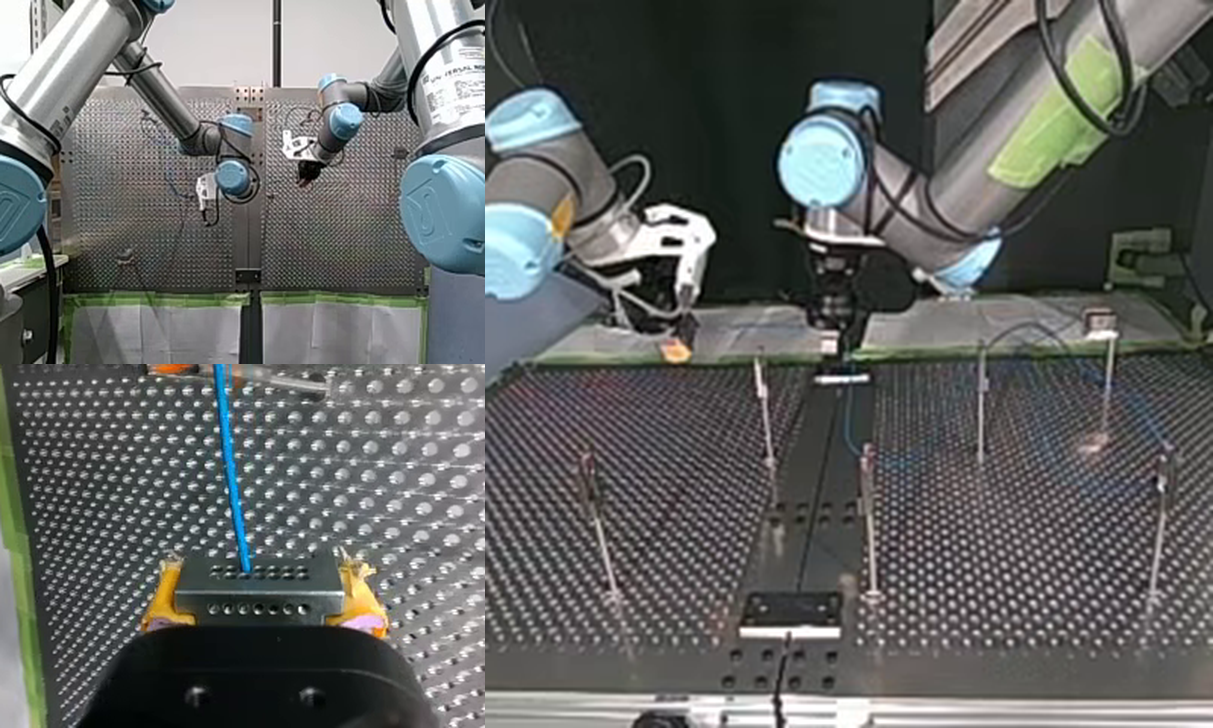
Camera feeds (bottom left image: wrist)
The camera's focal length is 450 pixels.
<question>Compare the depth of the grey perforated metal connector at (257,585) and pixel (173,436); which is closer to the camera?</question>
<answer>The grey perforated metal connector at (257,585).</answer>
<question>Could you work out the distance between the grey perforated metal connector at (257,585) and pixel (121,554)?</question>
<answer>roughly 39.0 cm</answer>
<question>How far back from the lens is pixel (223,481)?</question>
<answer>Roughly 39.6 cm from the viewpoint.</answer>
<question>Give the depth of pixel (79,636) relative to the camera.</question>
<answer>Pixel (79,636) sits about 56.0 cm away.</answer>
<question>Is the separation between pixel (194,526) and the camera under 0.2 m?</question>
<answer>no</answer>
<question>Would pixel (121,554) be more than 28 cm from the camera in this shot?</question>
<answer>yes</answer>
